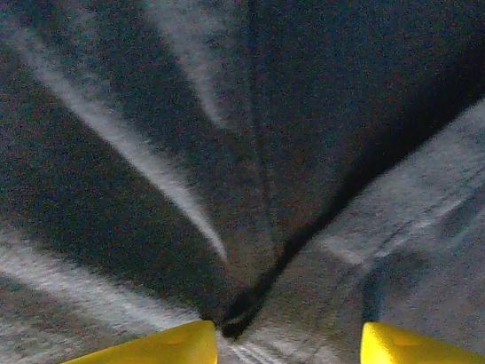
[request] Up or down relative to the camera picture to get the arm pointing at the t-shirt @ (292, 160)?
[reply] up
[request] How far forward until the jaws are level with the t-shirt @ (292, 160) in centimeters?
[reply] roughly 0.6 centimeters
